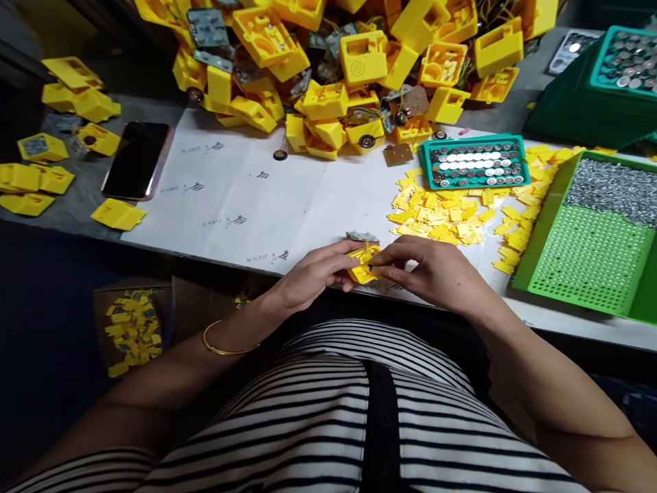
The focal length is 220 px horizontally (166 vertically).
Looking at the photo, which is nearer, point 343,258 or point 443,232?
point 343,258

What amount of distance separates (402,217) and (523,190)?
0.168 m

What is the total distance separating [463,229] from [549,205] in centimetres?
11.4

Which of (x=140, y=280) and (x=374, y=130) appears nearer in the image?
(x=374, y=130)

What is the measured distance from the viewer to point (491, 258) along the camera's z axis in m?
0.268

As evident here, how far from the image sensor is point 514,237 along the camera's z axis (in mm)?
258

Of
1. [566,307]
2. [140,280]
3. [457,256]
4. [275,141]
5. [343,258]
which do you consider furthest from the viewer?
[140,280]

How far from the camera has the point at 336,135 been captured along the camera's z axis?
0.906 feet

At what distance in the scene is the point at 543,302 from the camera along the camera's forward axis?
0.810 feet

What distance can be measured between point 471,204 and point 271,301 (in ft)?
0.960

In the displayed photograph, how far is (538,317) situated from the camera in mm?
248

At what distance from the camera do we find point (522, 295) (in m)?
0.252

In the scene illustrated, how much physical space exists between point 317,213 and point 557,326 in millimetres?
371

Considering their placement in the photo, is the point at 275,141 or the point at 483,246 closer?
the point at 483,246

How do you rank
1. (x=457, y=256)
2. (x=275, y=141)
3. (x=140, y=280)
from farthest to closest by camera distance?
(x=140, y=280) → (x=275, y=141) → (x=457, y=256)

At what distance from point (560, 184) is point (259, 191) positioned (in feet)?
1.336

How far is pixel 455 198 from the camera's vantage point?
274 millimetres

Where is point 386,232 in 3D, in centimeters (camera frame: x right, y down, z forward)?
(8.1, -2.6, 29.6)

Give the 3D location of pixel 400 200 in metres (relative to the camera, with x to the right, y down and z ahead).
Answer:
(0.101, -0.085, 0.294)

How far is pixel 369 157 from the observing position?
1.034 feet

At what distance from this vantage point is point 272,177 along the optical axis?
13.38 inches

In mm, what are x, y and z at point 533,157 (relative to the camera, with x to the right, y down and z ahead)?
(278, -161, 267)

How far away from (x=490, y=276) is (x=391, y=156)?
0.840ft
